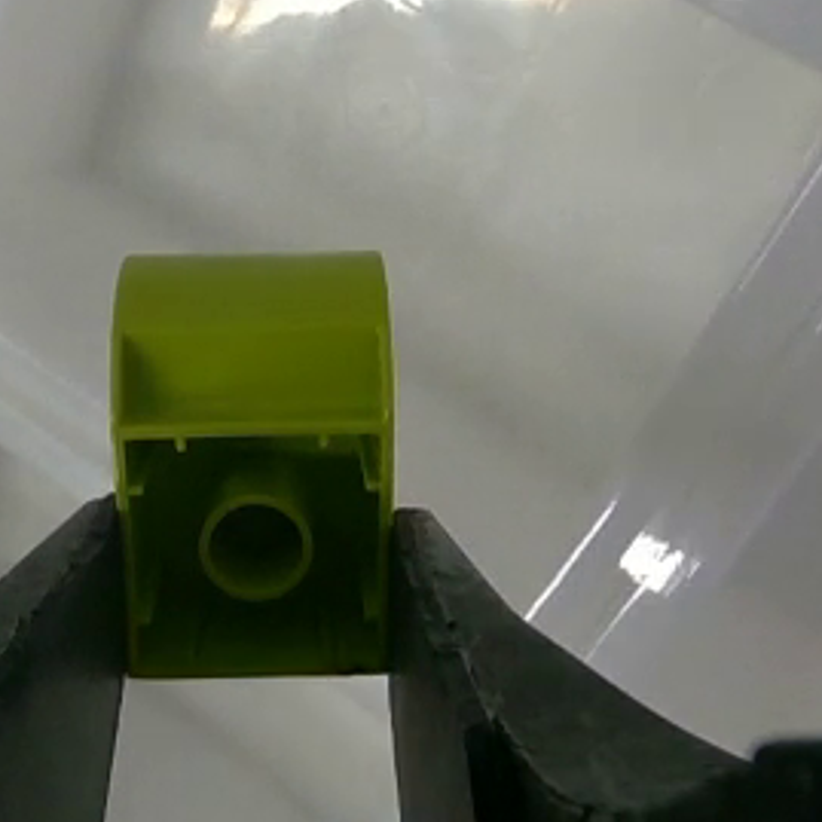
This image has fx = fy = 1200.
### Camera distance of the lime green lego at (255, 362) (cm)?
14 cm

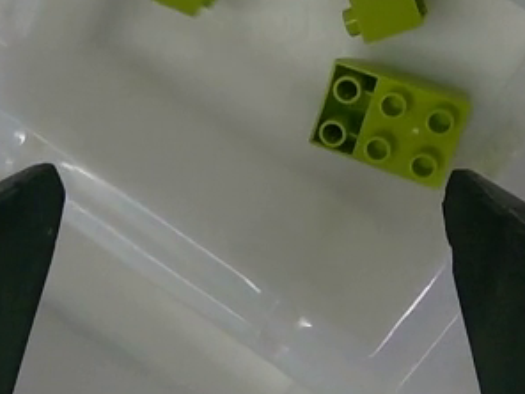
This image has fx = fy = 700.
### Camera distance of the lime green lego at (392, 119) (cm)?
23 cm

